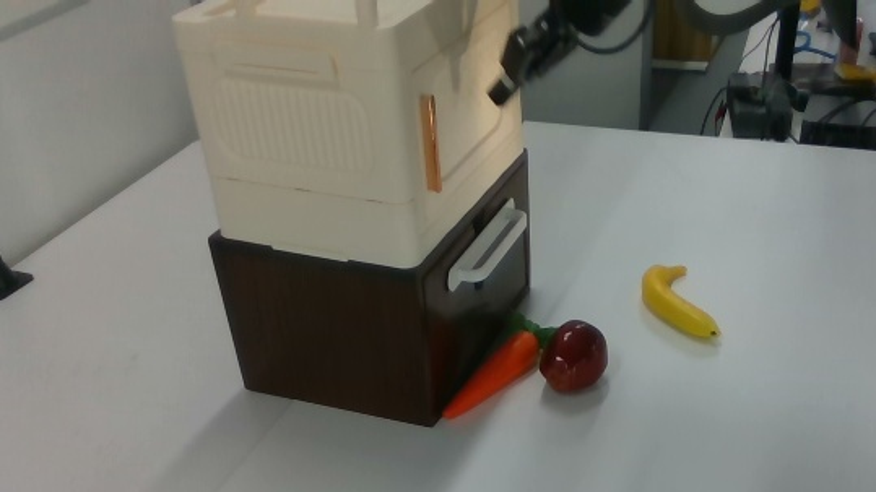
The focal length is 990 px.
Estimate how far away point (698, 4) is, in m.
0.83
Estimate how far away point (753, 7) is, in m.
0.82
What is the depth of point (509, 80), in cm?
104.3
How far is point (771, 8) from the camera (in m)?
0.82
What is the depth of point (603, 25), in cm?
97.8
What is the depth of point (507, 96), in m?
1.06
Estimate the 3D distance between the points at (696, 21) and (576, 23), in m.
0.16
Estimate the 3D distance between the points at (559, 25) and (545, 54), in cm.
3.9
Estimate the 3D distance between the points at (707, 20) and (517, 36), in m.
0.21
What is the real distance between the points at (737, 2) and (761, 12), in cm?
2.4
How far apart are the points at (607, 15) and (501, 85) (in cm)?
14.0
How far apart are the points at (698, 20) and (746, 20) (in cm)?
4.1
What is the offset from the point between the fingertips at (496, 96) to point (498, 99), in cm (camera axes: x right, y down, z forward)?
0.2, 0.7, -1.3
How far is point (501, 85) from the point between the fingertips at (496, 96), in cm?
2.5
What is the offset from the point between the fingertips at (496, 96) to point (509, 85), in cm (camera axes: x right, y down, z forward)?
1.4, -0.4, -2.8
